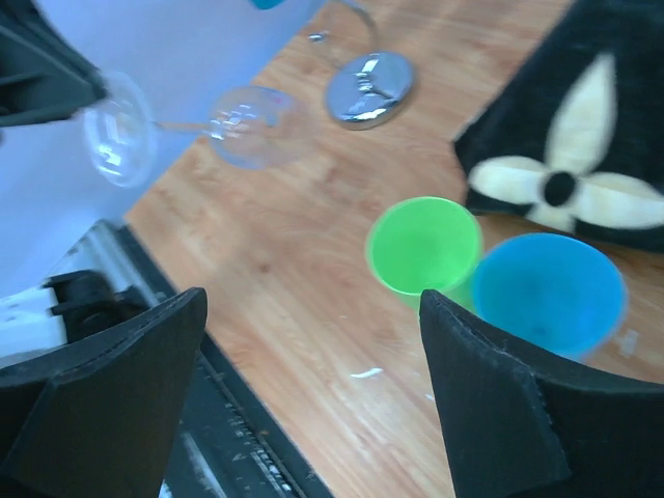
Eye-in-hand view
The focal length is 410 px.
Query: Assess: does a 0.07 m forward motion of the gripper take the fingertips past the green cup at (425,241)?
Result: Nope
Query: Judging by the photo, is the green cup at (425,241) more to the left or more to the right than the blue cup at (545,287)?
Result: Left
